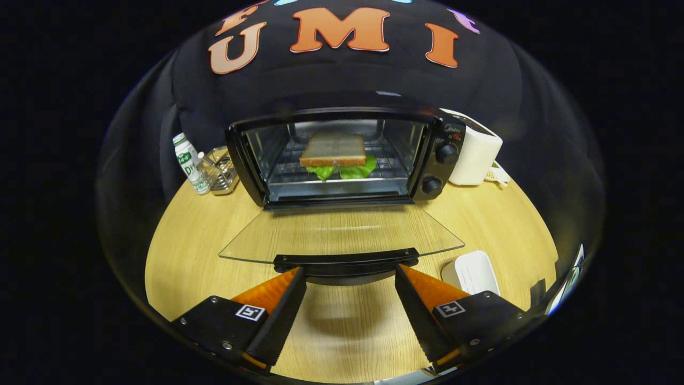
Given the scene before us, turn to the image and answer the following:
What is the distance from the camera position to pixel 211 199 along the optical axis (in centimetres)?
33.7

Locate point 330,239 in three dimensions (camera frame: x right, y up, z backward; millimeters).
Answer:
(-25, -72, -267)

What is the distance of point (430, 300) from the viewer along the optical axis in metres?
0.081

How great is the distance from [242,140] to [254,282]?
0.755ft

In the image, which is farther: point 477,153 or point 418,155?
point 477,153

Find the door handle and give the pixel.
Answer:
[346, 262]

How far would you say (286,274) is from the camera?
12.8cm

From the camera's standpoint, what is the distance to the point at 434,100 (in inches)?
20.90

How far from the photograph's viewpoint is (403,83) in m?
0.484

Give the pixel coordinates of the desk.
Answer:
[176,256]

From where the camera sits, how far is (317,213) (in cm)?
30.8

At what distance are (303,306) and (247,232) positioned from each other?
17.5 centimetres

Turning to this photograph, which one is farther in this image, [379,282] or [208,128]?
[208,128]

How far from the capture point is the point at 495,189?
1.185ft

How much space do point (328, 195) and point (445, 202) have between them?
243mm

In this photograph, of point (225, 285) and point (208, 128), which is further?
point (208, 128)

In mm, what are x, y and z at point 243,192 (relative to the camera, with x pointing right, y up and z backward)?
(-235, 19, -352)

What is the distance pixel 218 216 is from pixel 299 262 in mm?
274

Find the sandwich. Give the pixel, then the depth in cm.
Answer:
(333, 149), 26.7 cm

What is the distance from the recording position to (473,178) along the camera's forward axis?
0.339 meters
